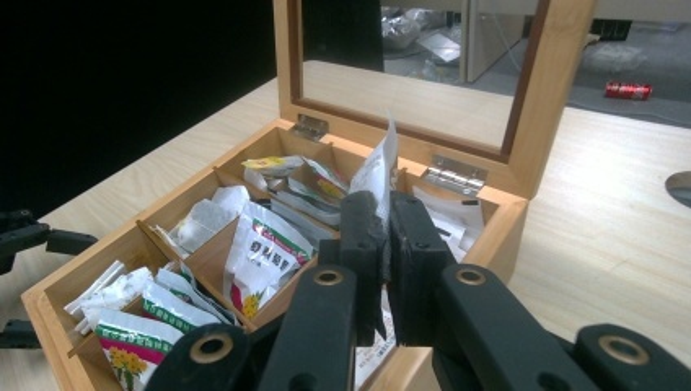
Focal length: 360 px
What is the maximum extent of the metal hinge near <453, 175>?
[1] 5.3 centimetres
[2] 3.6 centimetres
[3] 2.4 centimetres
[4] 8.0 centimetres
2
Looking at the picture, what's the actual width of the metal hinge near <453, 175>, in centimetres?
1.9 centimetres
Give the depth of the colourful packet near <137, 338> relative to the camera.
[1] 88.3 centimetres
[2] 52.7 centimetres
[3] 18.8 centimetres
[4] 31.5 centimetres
3
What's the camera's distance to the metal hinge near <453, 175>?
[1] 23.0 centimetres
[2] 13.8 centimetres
1
